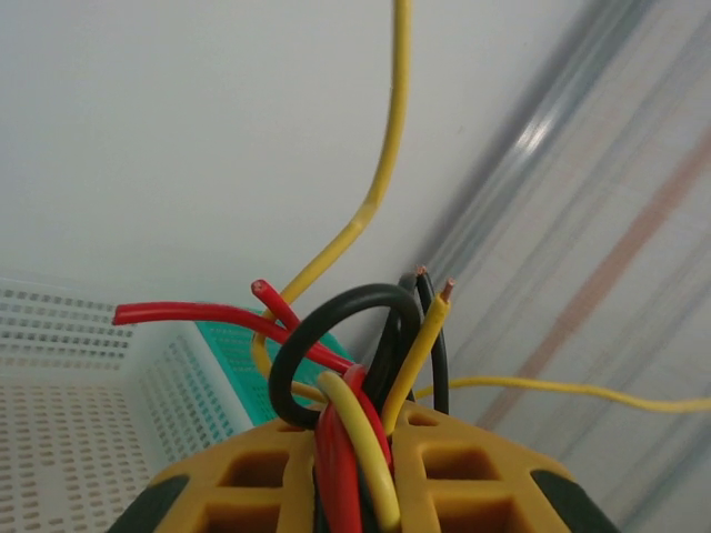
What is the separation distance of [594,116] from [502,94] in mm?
166

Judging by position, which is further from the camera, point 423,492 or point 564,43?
point 564,43

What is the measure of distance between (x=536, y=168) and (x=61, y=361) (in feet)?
2.626

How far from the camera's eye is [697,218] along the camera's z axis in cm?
63.6

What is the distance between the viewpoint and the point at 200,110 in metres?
0.526

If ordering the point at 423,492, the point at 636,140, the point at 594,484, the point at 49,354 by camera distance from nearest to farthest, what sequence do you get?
the point at 423,492 < the point at 49,354 < the point at 594,484 < the point at 636,140

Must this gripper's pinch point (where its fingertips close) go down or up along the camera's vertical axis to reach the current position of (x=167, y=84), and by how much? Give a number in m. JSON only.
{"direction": "up", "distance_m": 0.239}

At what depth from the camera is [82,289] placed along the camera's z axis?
1.502 ft

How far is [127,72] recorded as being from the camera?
1.525 ft

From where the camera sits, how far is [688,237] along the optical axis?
2.090 feet

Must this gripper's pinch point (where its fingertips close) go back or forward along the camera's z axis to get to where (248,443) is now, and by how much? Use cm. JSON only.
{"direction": "back", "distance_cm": 2.0}

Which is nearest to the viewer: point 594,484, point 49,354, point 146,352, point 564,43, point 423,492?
point 423,492

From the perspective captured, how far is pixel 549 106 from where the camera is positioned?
81.2cm

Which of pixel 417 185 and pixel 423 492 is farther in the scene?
pixel 417 185

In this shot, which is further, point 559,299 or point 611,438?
point 559,299

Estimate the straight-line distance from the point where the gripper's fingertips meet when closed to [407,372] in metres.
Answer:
0.025

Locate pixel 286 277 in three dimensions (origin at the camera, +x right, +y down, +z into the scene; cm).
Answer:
(-11.2, 2.3, 74.7)

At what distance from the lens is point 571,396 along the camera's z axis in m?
0.681

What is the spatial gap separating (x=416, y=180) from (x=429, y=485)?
2.528 feet

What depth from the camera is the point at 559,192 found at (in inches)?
30.47

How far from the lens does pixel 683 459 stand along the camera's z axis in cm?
57.8

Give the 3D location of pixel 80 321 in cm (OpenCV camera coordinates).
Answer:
(-29.3, 6.3, 46.4)

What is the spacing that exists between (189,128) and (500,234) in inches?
22.78

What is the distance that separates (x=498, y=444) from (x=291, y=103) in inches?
22.87

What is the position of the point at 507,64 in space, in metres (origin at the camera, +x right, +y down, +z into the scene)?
(0.282, -0.359, 0.777)

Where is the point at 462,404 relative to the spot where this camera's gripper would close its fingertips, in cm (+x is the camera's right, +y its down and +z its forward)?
(20.4, 22.4, 69.7)

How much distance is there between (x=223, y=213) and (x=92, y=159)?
0.581 ft
